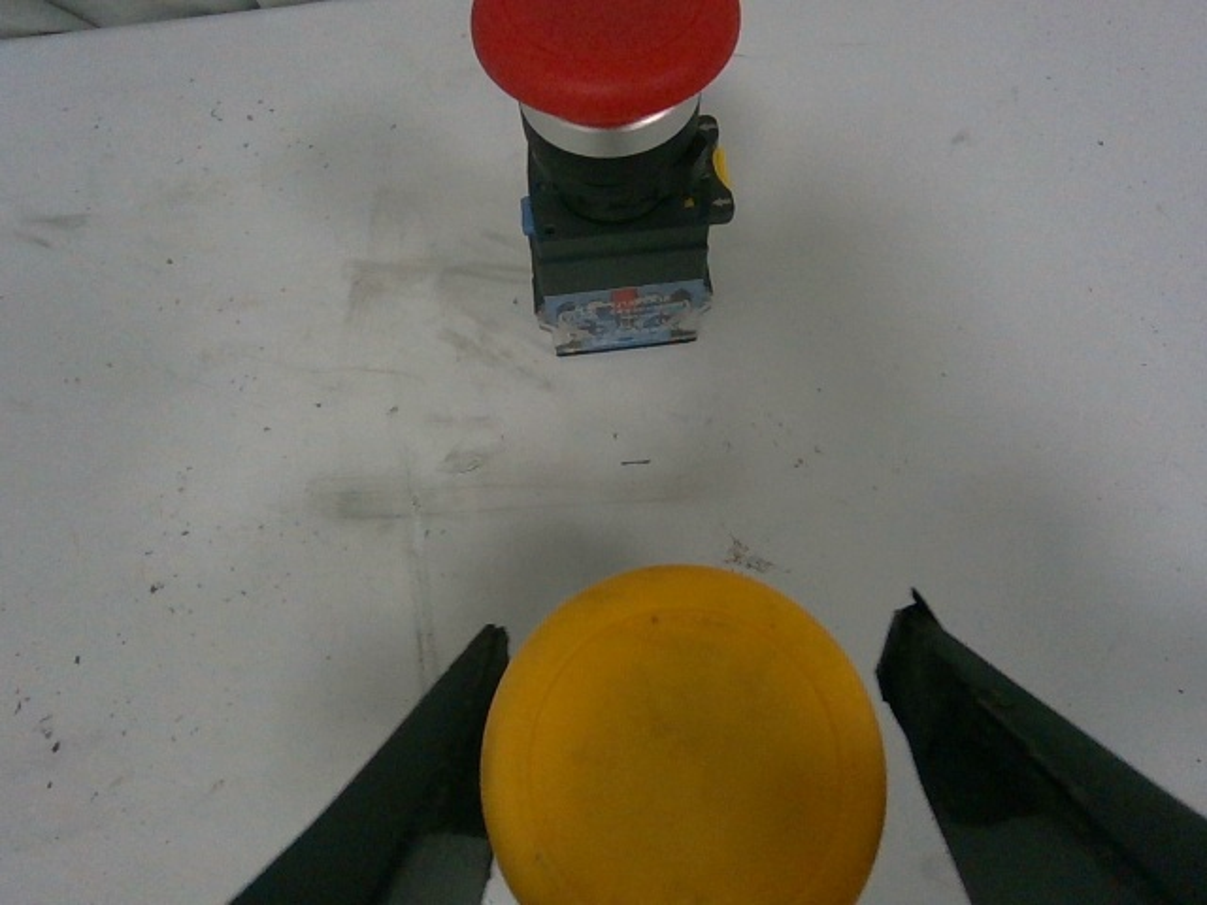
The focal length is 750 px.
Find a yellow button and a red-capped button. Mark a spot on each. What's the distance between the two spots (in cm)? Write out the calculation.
Yellow button: pixel (685, 753), depth ~ 6.9 cm
Red-capped button: pixel (606, 65), depth ~ 9.9 cm
Difference across the image ~ 8.0 cm
Depth difference = 9.9 - 6.9 = 3.0 cm
Total distance = sqrt(difference across the image**2 + depth difference**2) = sqrt(8.0**2 + 3.0**2) = 8.5 cm
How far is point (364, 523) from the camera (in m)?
0.154
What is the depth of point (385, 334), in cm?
17.0
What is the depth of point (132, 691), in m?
0.144
